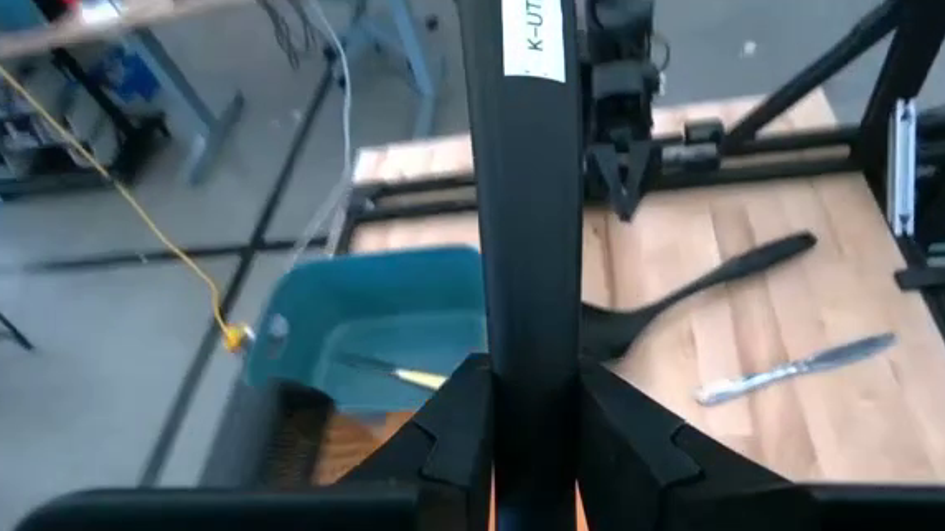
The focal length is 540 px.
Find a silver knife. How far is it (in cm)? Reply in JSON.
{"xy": [838, 355], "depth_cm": 56.7}
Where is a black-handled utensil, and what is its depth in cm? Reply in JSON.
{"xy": [612, 328], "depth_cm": 60.5}
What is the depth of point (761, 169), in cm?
72.9
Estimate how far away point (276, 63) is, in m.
3.158
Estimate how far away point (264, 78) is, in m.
3.082
